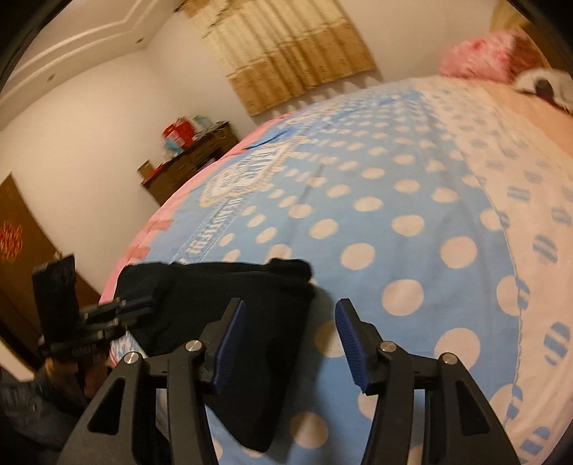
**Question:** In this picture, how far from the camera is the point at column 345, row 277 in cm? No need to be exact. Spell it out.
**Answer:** Eighteen centimetres.

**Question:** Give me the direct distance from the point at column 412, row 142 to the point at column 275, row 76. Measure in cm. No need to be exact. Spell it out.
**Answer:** Two hundred eighteen centimetres.

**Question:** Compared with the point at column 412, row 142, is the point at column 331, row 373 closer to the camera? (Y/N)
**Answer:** Y.

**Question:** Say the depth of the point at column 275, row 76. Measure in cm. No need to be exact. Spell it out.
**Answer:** One hundred seventy-six centimetres.

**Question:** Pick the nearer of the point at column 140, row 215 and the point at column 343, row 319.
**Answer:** The point at column 343, row 319.

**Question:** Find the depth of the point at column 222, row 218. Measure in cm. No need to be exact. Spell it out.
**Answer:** Forty-three centimetres.

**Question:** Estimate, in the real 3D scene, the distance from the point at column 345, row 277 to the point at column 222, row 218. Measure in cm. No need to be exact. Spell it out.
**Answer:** Thirty-two centimetres.

